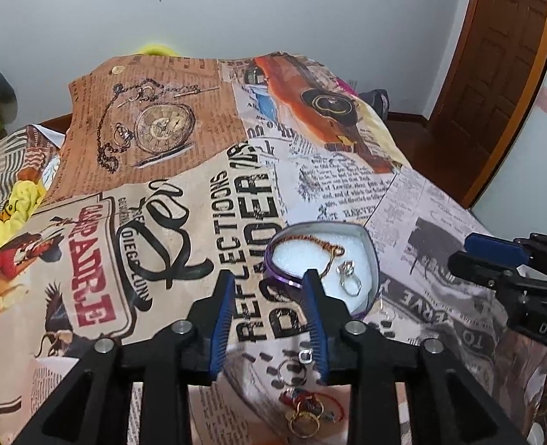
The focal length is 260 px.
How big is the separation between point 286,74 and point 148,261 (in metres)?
0.644

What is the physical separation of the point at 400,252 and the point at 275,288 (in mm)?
142

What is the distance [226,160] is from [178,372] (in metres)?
0.303

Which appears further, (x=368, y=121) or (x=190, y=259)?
(x=368, y=121)

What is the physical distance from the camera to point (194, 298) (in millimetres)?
205

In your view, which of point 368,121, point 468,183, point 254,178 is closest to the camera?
point 254,178

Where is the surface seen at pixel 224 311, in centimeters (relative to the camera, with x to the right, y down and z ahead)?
(-1.8, 3.4, 9.5)

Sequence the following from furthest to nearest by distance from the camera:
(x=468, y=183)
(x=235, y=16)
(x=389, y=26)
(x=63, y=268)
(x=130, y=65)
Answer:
(x=468, y=183) > (x=389, y=26) > (x=235, y=16) > (x=130, y=65) > (x=63, y=268)

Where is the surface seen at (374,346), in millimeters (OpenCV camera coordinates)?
(30, 37, 68)

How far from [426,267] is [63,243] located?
39.4 cm

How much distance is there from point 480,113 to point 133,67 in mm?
2045

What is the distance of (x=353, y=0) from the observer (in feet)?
3.473

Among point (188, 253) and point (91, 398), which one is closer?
point (91, 398)

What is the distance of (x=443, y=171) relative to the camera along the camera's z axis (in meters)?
1.540

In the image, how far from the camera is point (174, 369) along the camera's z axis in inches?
2.44

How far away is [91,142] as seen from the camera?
0.431 metres

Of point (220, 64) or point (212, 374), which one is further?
point (220, 64)

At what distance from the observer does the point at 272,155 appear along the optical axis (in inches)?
14.79

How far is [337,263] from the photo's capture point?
0.726 ft

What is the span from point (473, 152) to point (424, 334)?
6.431ft

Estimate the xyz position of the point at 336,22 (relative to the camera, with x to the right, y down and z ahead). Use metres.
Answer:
(0.371, -1.139, 1.165)

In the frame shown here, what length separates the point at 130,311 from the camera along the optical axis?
206mm

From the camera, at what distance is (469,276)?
0.451 feet
